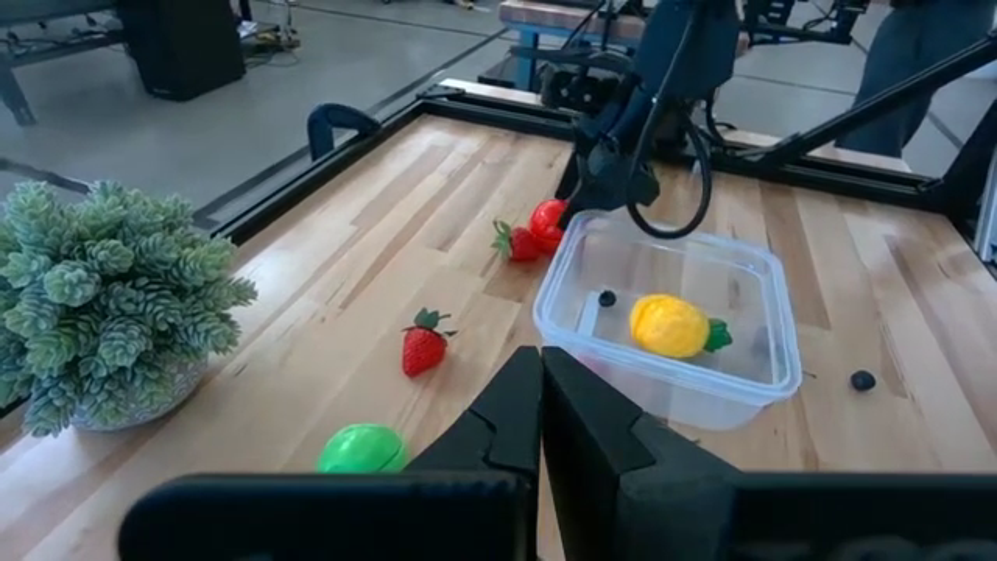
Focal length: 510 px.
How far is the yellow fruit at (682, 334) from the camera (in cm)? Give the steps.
Real size ≈ 6.9 cm
Edges: (632, 309), (714, 350)
Size in pixels = √((714 − 632)² + (350 − 309)²) = 92 px
Depth = focal length × real size ÷ size in pixels = 510 × 6.9 ÷ 92 = 38.2 cm
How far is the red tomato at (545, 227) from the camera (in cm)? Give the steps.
Real size ≈ 5.0 cm
Edges: (543, 251), (549, 200)
Size in pixels = √((549 − 543)² + (251 − 200)²) = 51 px
Depth = focal length × real size ÷ size in pixels = 510 × 5.0 ÷ 51 = 50.0 cm
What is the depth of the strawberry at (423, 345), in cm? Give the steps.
Real size ≈ 5.4 cm
Edges: (409, 376), (439, 313)
Size in pixels = √((439 − 409)² + (376 − 313)²) = 70 px
Depth = focal length × real size ÷ size in pixels = 510 × 5.4 ÷ 70 = 39.3 cm
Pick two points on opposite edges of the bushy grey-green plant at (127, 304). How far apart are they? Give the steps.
Real size ≈ 12.4 cm
Edges: (127, 189), (127, 409)
Size in pixels = 409 − 189 = 220 px
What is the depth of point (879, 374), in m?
0.401
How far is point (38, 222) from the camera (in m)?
0.249
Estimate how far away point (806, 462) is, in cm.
33.3
